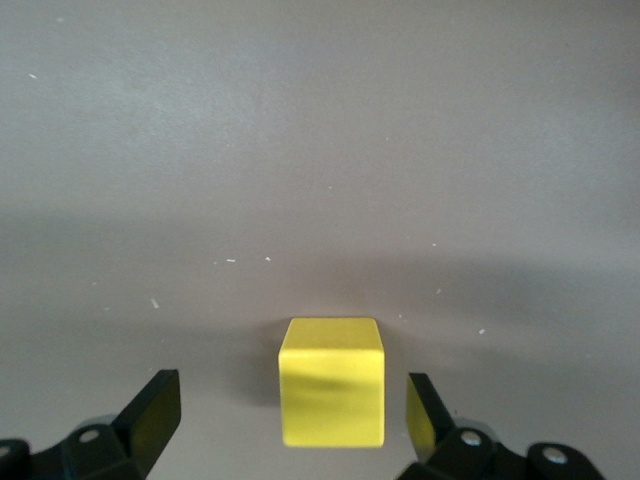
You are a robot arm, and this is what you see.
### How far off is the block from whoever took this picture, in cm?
18.4 cm

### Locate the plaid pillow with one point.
I can't spot any plaid pillow.

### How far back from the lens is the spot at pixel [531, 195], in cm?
21.2 cm

